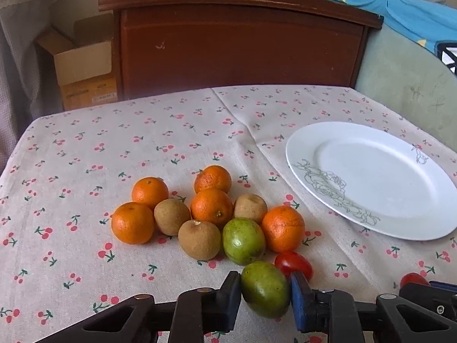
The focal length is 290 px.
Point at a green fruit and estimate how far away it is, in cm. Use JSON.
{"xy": [265, 288], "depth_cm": 13.3}
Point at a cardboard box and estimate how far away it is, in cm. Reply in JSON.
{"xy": [84, 67], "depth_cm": 40.9}
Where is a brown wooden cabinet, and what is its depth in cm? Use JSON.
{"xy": [237, 47], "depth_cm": 40.0}
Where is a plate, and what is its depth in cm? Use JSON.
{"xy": [431, 212], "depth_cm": 25.4}
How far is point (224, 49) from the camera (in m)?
0.39
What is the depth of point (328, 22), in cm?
41.4
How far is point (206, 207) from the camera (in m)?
0.20
